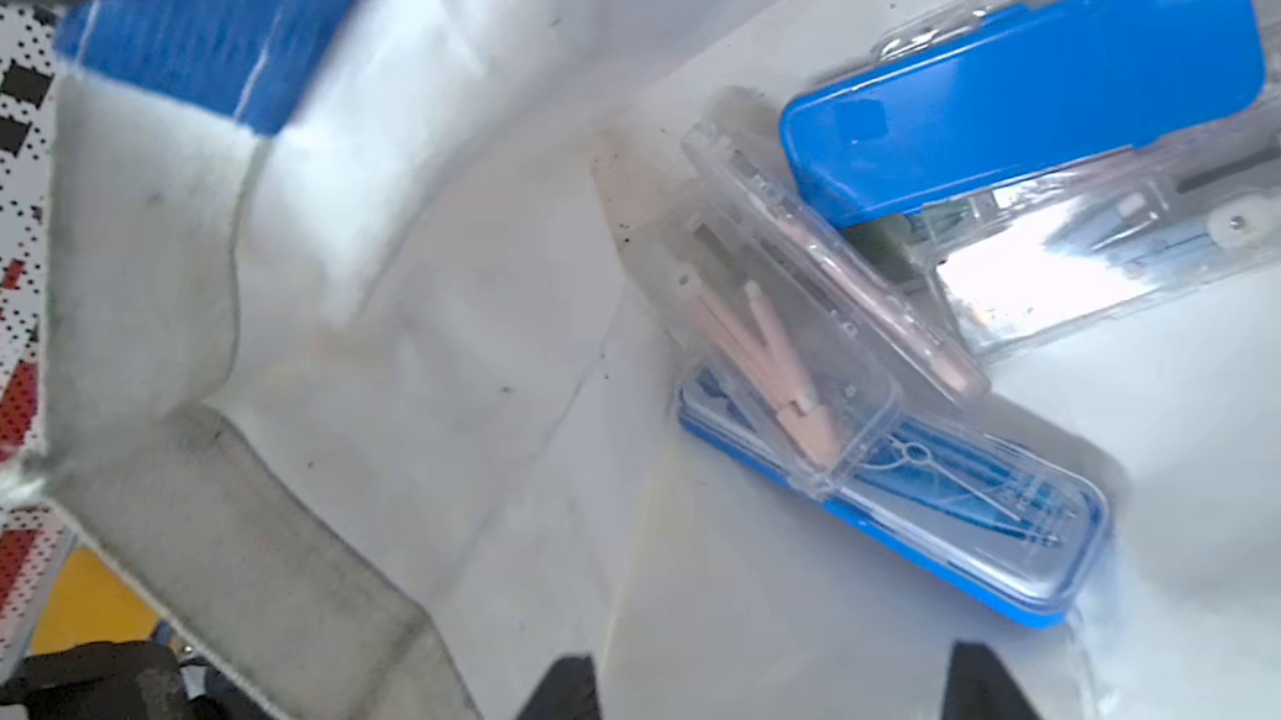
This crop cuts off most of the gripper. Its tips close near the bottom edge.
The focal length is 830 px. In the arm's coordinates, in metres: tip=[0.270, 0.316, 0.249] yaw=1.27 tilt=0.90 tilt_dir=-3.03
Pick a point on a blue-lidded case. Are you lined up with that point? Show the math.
Blue-lidded case: at (1024, 89)
Going straight down, the gripper lands at: (1032, 620)
Offset right in the picture ~ 0.018 m
Offset up in the picture ~ 0.154 m
Picture right, in the arm's axes = (cos(yaw), sin(yaw)) = (cos(1.27), sin(1.27)) = (0.296, 0.955)
Picture up, in the arm's axes = (-sin(yaw), cos(yaw)) = (-0.955, 0.296)
Move = offset right * picture right + offset up * picture up = 0.018 * (0.296, 0.955) + 0.154 * (-0.955, 0.296) = (-0.142, 0.063) m
New position = tip + move = (0.270, 0.316) + (-0.142, 0.063) = (0.128, 0.379) m
Distance to move = sqrt((-0.142)**2 + 0.063**2) = 0.155 m
Lined up (within 0.02 m)? 0.155 >= 0.02, so no
